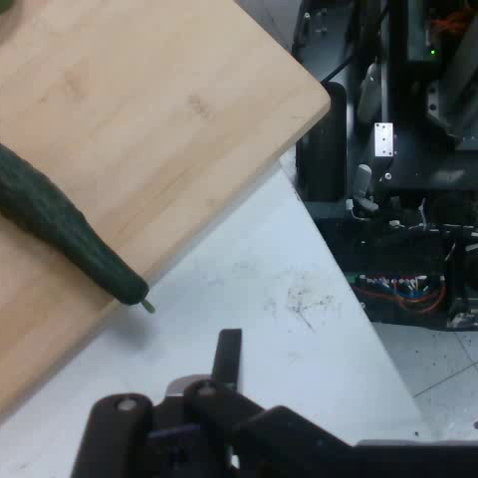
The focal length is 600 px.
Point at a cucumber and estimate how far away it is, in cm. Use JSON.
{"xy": [34, 213], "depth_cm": 36.2}
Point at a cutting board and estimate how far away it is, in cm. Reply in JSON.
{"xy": [153, 111], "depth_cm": 41.0}
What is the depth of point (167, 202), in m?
0.396
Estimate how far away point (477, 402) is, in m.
1.213
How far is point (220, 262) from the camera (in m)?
0.395
